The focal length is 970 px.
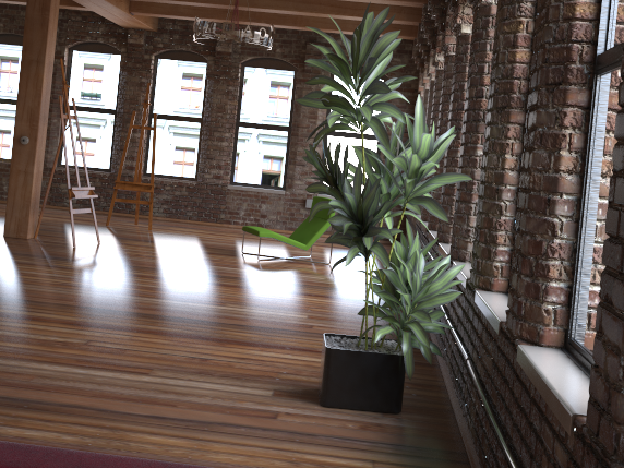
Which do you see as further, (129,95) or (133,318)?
(129,95)

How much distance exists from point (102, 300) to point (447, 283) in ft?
11.5

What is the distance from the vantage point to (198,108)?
52.5ft

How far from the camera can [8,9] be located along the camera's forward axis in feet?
52.1

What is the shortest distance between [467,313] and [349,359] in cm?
72

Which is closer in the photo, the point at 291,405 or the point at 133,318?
the point at 291,405

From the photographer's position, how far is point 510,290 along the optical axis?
377cm

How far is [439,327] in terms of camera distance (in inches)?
203

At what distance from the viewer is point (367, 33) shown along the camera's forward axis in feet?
16.2

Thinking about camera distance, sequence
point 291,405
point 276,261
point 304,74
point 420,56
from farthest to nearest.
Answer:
point 304,74 > point 420,56 > point 276,261 > point 291,405

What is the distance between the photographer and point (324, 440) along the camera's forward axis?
177 inches

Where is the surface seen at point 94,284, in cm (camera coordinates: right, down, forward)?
(-188, 43, 838)

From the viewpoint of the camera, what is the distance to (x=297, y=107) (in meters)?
15.8

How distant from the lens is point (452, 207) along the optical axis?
783cm

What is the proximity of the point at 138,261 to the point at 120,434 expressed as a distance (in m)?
6.11

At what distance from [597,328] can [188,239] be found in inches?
435

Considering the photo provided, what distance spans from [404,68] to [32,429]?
12.1m

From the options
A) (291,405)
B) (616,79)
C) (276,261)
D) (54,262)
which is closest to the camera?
(616,79)

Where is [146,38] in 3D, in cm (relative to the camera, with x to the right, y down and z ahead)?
(-273, -322, 1574)

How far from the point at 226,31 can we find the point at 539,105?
19.7 ft

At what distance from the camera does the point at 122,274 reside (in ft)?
30.0

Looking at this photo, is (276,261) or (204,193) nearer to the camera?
(276,261)

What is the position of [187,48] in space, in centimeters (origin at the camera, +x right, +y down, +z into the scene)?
(-206, -305, 1572)
